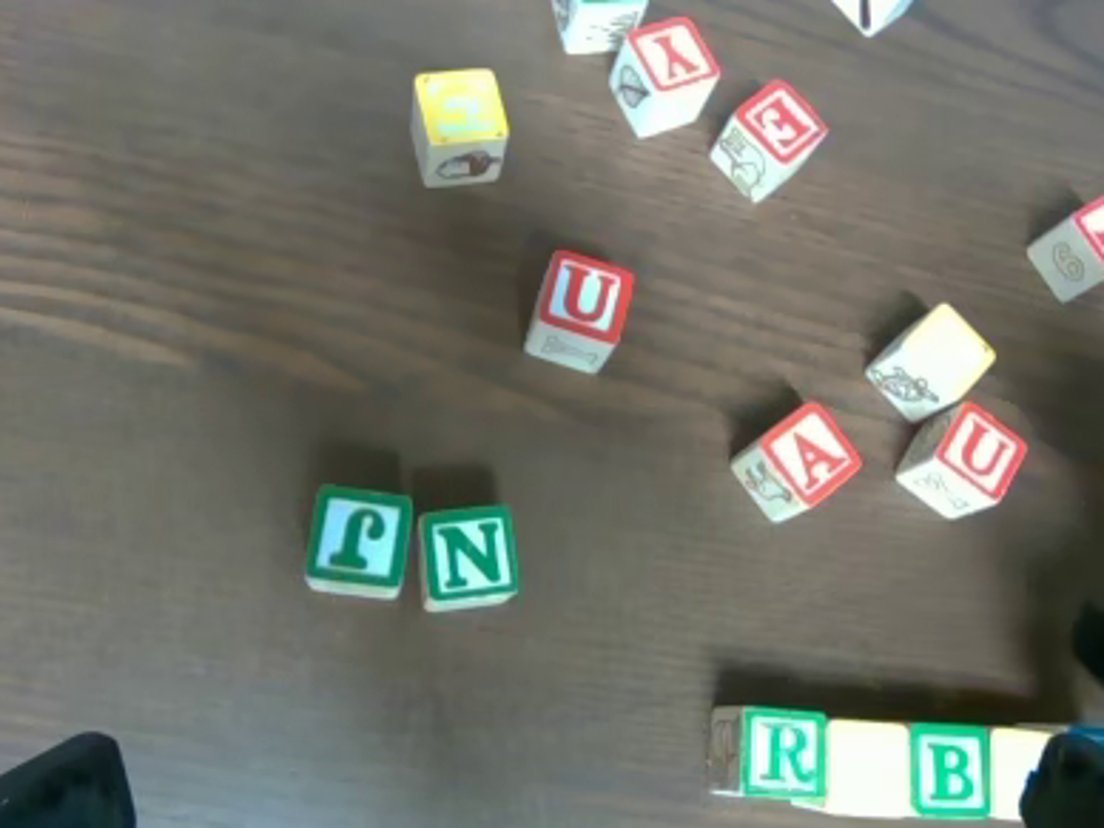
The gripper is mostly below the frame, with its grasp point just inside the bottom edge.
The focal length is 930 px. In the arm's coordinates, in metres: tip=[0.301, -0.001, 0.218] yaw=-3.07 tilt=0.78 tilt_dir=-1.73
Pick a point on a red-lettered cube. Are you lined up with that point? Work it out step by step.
Red-lettered cube: pixel (957, 470)
Spot straight below the gripper: (415, 757)
Error right in the picture ≈ 0.191 m
Error up in the picture ≈ 0.103 m
Picture right, in the arm's axes = (cos(yaw), sin(yaw)) = (cos(-3.07), sin(-3.07)) = (-0.997, -0.072)
Picture up, in the arm's axes = (-sin(yaw), cos(yaw)) = (0.072, -0.997)
Move = error right × picture right + error up × picture up = 0.191 × (-0.997, -0.072) + 0.103 × (0.072, -0.997) = (-0.183, -0.116) m
New position = tip + move = (0.301, -0.001) + (-0.183, -0.116) = (0.118, -0.117) m
Distance to move = √((-0.183)² + (-0.116)²) = 0.217 m
Lined up (within 0.02 m)? 0.217 ≥ 0.02, so no
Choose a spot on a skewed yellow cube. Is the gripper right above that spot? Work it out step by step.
Skewed yellow cube: pixel (459, 115)
Spot straight below the gripper: (415, 757)
Error right in the picture ≈ 0.001 m
Error up in the picture ≈ 0.224 m
Picture right, in the arm's axes = (cos(yaw), sin(yaw)) = (cos(-3.07), sin(-3.07)) = (-0.997, -0.072)
Picture up, in the arm's axes = (-sin(yaw), cos(yaw)) = (0.072, -0.997)
Move = error right × picture right + error up × picture up = 0.001 × (-0.997, -0.072) + 0.224 × (0.072, -0.997) = (0.015, -0.223) m
New position = tip + move = (0.301, -0.001) + (0.015, -0.223) = (0.316, -0.224) m
Distance to move = √(0.015² + (-0.223)²) = 0.224 m
Lined up (within 0.02 m)? 0.224 ≥ 0.02, so no
